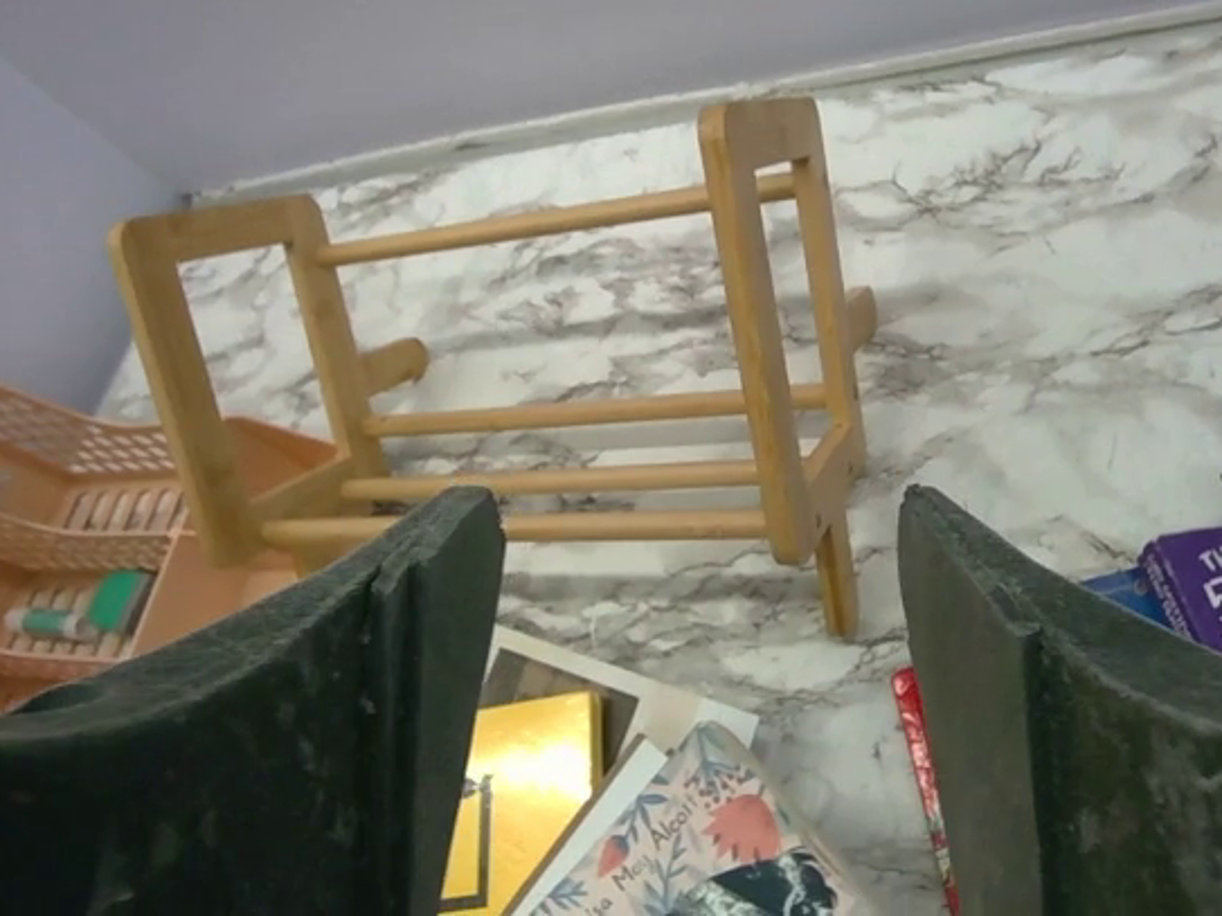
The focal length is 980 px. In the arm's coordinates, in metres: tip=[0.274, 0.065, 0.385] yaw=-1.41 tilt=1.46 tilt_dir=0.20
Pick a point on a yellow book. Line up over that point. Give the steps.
Yellow book: pixel (536, 737)
Spot straight below the gripper: (1007, 841)
Gap right in the image ≈ -0.216 m
Gap up in the image ≈ 0.052 m
Image right, in the arm's axes = (cos(yaw), sin(yaw)) = (cos(-1.41), sin(-1.41)) = (0.160, -0.987)
Image up, in the arm's axes = (-sin(yaw), cos(yaw)) = (0.987, 0.160)
Move = gap right · image right + gap up · image up = -0.216 · (0.160, -0.987) + 0.052 · (0.987, 0.160) = (0.017, 0.222) m
Target = tip + move = (0.274, 0.065) + (0.017, 0.222) = (0.291, 0.287) m
Length of the move = √(0.017² + 0.222²) = 0.223 m
Lined up already (within 0.02 m)? 0.223 ≥ 0.02, so no
